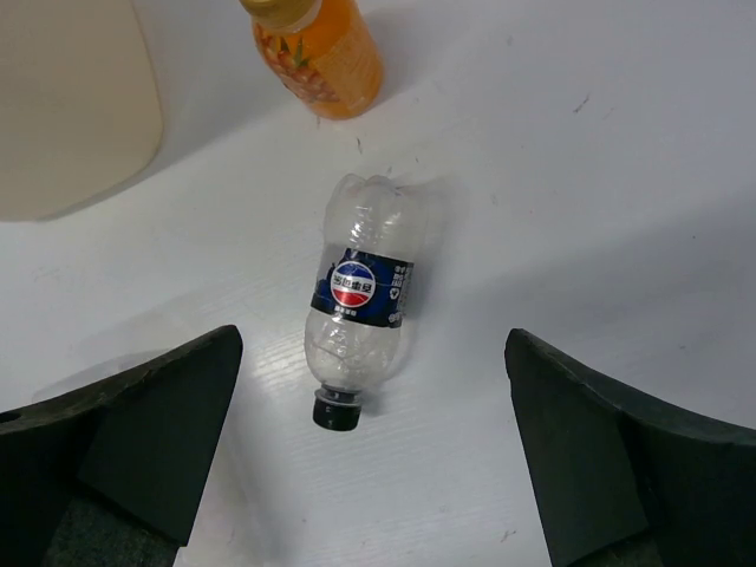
(1) If the photo were flipped upside down, which of the dark-labelled bottle at [360, 295] or the small orange bottle at [319, 47] would end up nearer the top edge?
Options: the small orange bottle | the dark-labelled bottle
Solution: the dark-labelled bottle
(2) After mirroring the image top-to-bottom, which would appear higher, the dark-labelled bottle at [360, 295] or the small orange bottle at [319, 47]?
Options: the small orange bottle | the dark-labelled bottle
Solution: the dark-labelled bottle
